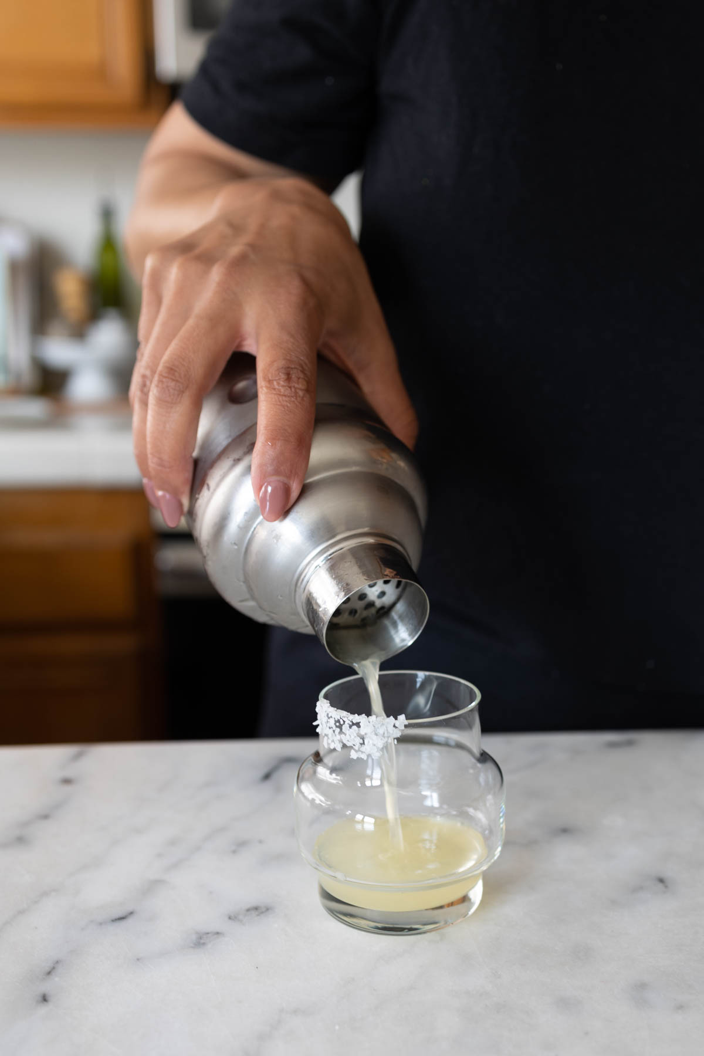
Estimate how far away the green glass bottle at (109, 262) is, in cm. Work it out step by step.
Edge pixels: (103, 202), (110, 308)
Real size ~ 25.5 cm
Size in pixels = sqrt((110 - 103)**2 + (308 - 202)**2) = 106 px
Focal length ~ 1010 px
Distance = focal length * real size / size in pixels = 1010 * 25.5 / 106 = 243.0 cm
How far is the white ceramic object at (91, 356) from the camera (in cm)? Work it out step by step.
Edge pixels: (42, 365), (132, 328)
Real size ~ 22.0 cm
Size in pixels = sqrt((132 - 42)**2 + (365 - 328)**2) = 97 px
Distance = focal length * real size / size in pixels = 1010 * 22.0 / 97 = 229.1 cm
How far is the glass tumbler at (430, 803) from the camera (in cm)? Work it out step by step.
Edge pixels: (402, 671), (402, 935)
Real size ~ 12.7 cm
Size in pixels = 935 - 671 = 264 px
Distance = focal length * real size / size in pixels = 1010 * 12.7 / 264 = 48.6 cm
